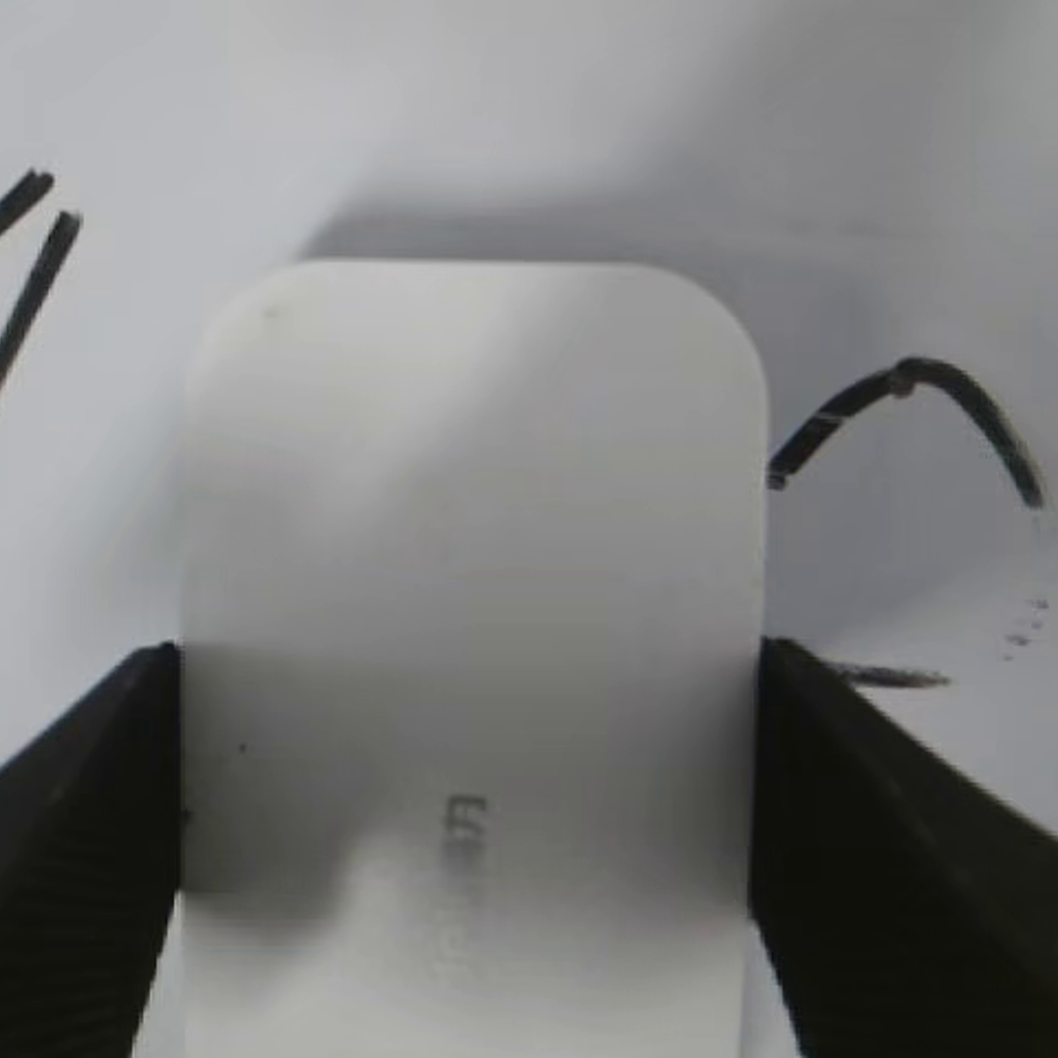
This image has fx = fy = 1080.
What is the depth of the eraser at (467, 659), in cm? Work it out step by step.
Physical size ≈ 6.0 cm
Edges: (184, 659), (757, 659)
Size in the image = 757 - 184 = 573 px
Distance from the camera = focal length × physical size / size in the image = 1080 × 6.0 / 573 = 11.3 cm
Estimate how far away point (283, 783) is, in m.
0.12
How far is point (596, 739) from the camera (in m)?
0.11
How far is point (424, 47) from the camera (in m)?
0.14
